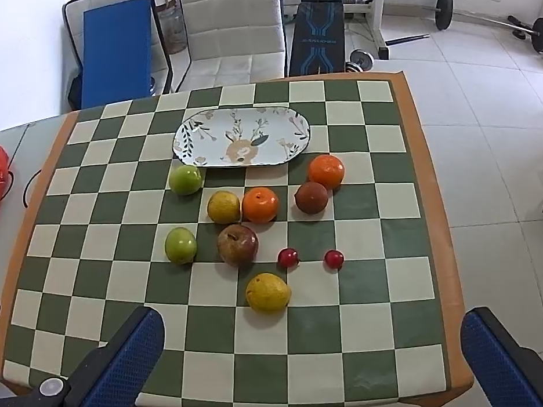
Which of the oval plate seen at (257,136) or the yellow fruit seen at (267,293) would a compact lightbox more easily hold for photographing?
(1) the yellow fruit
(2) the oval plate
1
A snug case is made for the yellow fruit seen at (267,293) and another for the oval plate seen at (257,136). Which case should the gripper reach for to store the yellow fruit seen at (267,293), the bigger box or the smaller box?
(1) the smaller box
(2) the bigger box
1
